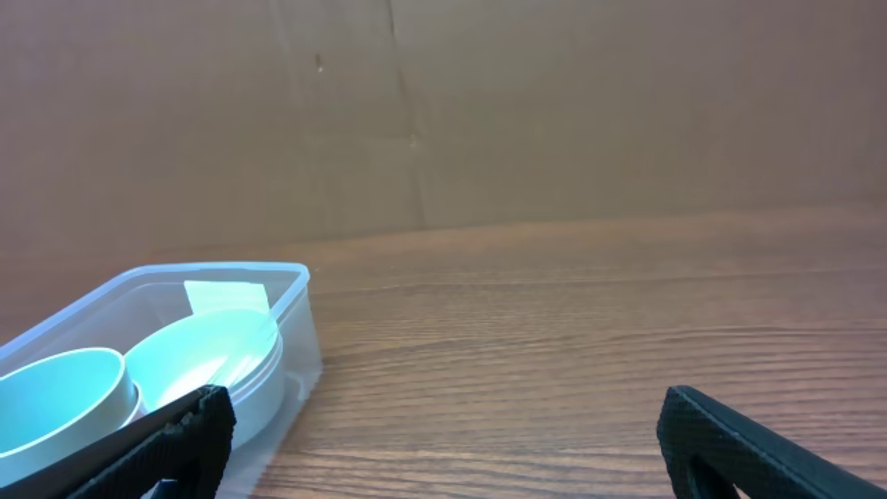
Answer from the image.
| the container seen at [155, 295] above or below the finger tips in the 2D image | above |
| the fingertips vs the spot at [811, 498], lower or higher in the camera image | higher |
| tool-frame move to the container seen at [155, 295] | left: 25.4 cm, down: 13.3 cm and forward: 27.0 cm |
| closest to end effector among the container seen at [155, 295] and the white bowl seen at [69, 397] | the white bowl |
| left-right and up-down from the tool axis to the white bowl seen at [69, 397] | left: 20.5 cm and down: 10.6 cm |
